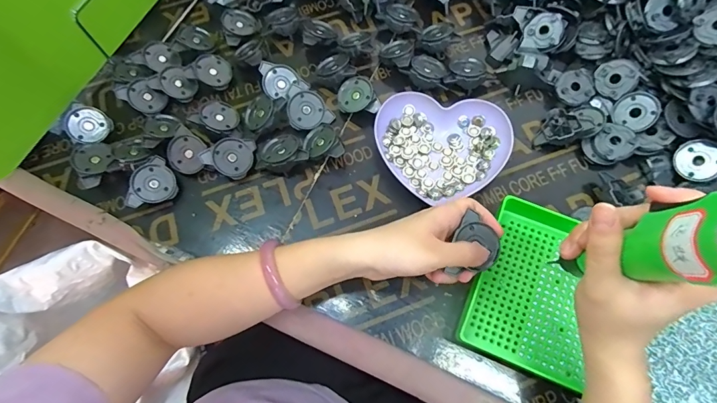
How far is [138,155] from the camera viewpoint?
1.395ft

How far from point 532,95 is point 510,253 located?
0.205 meters

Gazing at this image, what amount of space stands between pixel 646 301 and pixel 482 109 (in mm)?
269

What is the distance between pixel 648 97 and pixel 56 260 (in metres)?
0.791

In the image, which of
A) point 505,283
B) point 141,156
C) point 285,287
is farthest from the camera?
point 141,156

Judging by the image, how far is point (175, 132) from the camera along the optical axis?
1.423ft

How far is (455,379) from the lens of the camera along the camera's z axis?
347 mm

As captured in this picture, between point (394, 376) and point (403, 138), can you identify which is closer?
point (394, 376)

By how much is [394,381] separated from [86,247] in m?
0.488

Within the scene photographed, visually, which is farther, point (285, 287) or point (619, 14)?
point (619, 14)

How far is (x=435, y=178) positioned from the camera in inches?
16.84

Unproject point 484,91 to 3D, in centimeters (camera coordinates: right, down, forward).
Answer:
(15.5, -13.6, 47.4)

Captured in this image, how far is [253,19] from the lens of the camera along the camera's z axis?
0.498m

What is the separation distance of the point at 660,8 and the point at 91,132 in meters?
0.634

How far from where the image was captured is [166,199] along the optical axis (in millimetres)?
422

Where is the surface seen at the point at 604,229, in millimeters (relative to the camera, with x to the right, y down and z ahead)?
(151, 17, 238)

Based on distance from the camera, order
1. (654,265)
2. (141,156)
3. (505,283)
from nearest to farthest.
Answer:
(654,265) → (505,283) → (141,156)

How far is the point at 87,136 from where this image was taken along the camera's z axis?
44.3cm

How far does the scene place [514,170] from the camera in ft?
1.418

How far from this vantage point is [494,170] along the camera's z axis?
412 mm

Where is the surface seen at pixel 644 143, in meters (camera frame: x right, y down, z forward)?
(0.307, -0.062, 0.415)

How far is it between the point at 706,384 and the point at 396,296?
0.276 m

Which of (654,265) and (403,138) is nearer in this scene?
(654,265)
